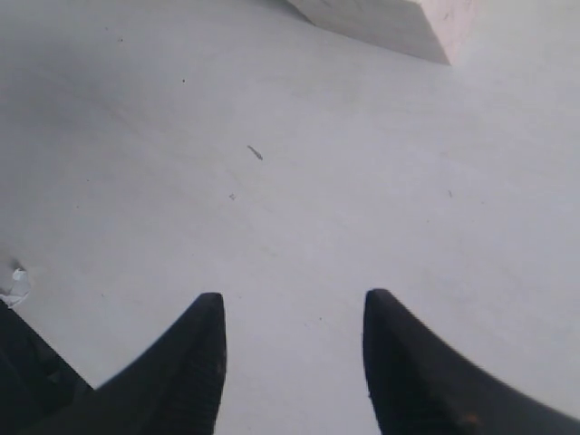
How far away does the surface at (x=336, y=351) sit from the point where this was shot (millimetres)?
It's roughly 251 millimetres from the lens.
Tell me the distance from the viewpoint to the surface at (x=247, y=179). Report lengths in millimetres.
About 280 millimetres.
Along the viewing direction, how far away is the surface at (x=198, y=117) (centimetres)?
29.8 centimetres or so.
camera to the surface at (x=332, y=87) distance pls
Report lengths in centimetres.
Around 25.4 centimetres.
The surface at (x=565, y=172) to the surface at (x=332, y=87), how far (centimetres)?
I get 12.3 centimetres.
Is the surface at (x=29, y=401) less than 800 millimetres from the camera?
yes
